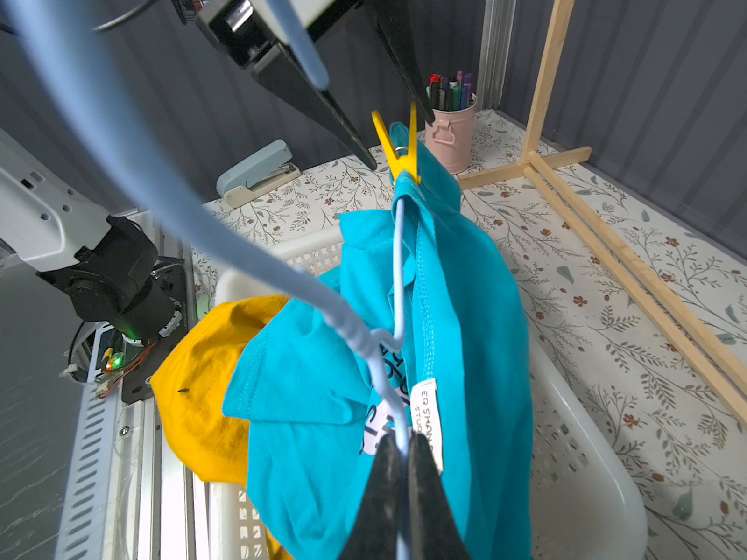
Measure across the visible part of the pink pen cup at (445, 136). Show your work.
Actual size ≈ 8.5 cm
Edges: (425, 134), (472, 140)
Size in pixels = √((472 − 425)² + (140 − 134)²) = 47 px
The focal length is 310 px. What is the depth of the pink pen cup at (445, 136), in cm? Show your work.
Depth = focal length × actual size ÷ size in pixels = 310 × 8.5 ÷ 47 = 56.1 cm
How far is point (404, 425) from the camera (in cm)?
9.2
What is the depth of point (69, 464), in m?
0.327
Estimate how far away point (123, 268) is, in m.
0.330
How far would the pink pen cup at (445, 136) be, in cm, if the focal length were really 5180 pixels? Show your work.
Depth = focal length × actual size ÷ size in pixels = 5180 × 8.5 ÷ 47 = 936.8 cm
